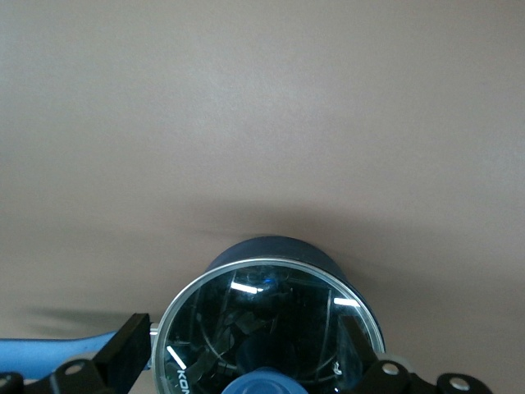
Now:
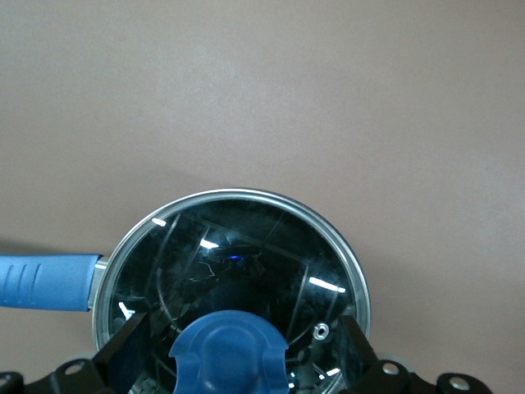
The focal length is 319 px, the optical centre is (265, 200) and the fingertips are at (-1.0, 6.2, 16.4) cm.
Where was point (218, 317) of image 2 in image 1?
[250, 377]
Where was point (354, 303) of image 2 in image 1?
[364, 329]
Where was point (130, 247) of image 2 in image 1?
[175, 311]
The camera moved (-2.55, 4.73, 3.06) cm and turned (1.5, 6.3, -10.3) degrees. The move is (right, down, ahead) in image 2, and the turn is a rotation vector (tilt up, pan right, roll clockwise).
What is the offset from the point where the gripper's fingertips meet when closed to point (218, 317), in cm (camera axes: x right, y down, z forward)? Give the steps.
In image 1: (250, 377)
Lens distortion: small
With the camera's turn undone = (250, 377) rotated by (-1.5, -6.3, 10.3) degrees = (181, 382)
Shift in y = 382 − 317 = 65 px
Pixels from centre = 382 − 200 = 182 px
Depth = (focal length × move down − pixels from centre × move ahead) / shift = (319 × 4.73 − 182 × 3.06) / 65 = (1508.87 − 556.92) / 65 = 951.95 / 65 = 14.6 cm
Right of the camera = (x − centre x) × depth / focal length = (218 − 265) × 14.6 / 319 = -2.2 cm
Down from the camera = (y − centre y) × depth / focal length = (317 − 200) × 14.6 / 319 = 5.4 cm
From the fingertips = (right, down, depth) − fingertips = (-2.2, 5.4, 14.6) − (-1.0, 6.2, 16.4) = (-1.2, -0.8, -1.8) cm
Between the fingers? yes
